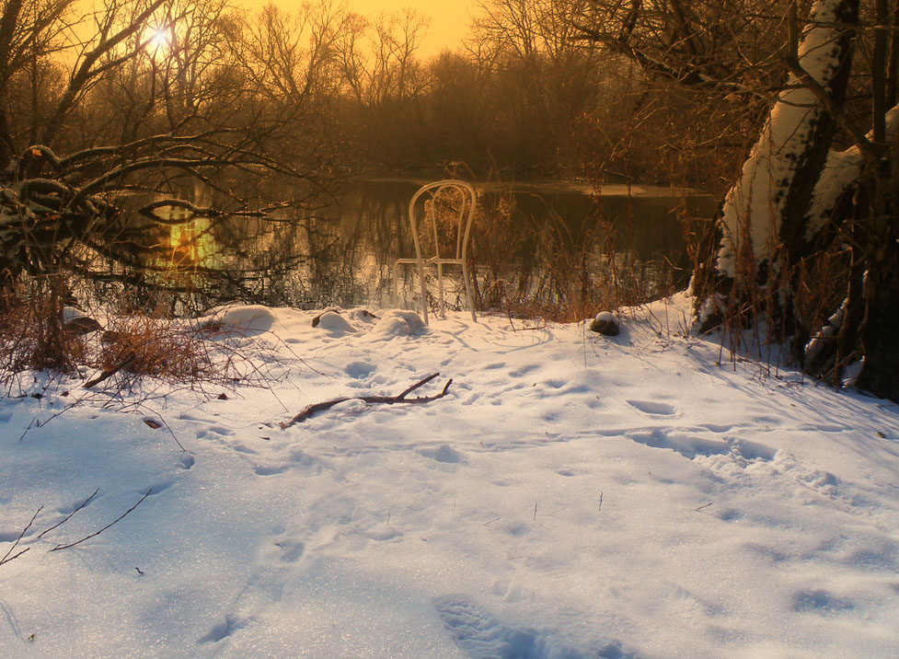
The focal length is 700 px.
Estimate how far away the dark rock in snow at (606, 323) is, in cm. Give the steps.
Edge pixels: (590, 326), (618, 326)
Real span: about 19.8 cm
Apparent span = 618 - 590 = 28 px
Depth = focal length * real span / apparent span = 700 * 19.8 / 28 = 495.0 cm
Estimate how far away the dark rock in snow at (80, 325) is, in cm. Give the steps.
Edge pixels: (63, 328), (98, 322)
Real span: about 21.6 cm
Apparent span = sqrt((98 - 63)^2 + (328 - 322)^2) = 36 px
Depth = focal length * real span / apparent span = 700 * 21.6 / 36 = 420.0 cm
